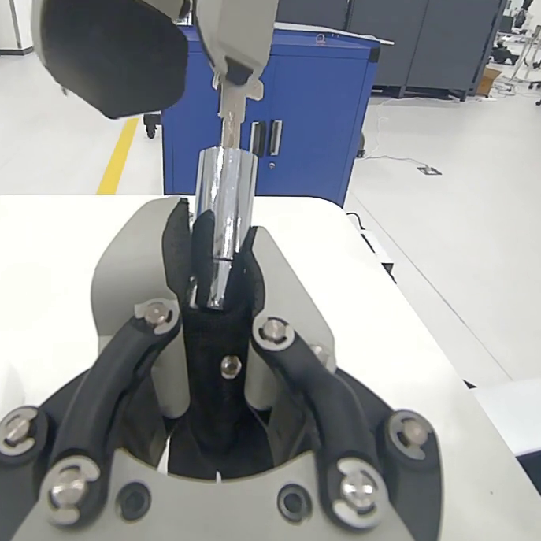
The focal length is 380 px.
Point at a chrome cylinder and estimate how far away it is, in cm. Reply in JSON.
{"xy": [227, 173], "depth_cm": 11.5}
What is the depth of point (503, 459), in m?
0.28
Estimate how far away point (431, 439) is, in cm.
7.0
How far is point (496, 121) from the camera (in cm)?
356.5
